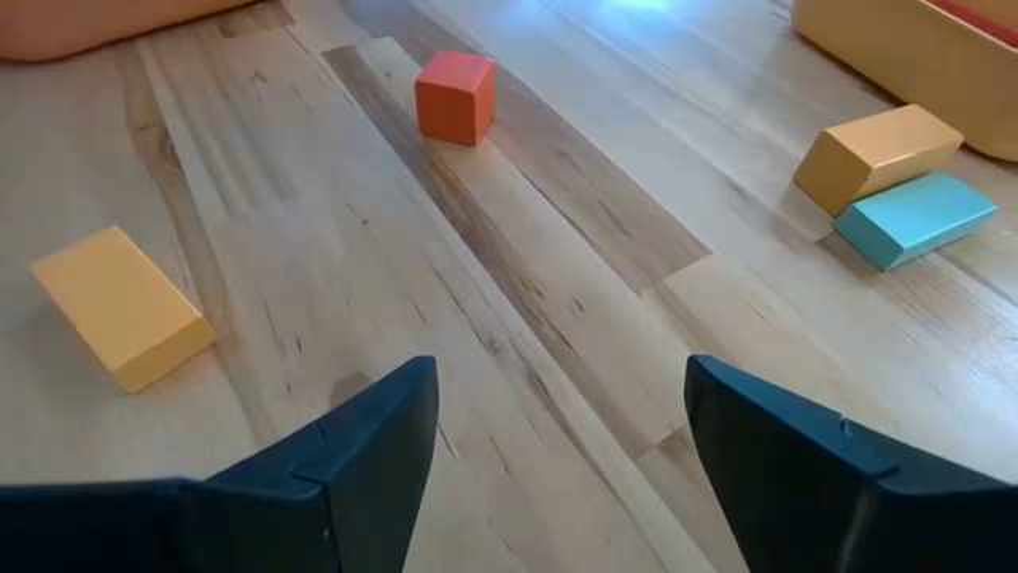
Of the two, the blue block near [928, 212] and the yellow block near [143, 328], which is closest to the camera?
yellow block
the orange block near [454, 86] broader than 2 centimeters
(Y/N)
Y
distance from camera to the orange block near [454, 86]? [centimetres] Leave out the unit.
23
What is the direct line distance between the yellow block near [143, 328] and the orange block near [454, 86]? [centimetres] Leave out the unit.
15
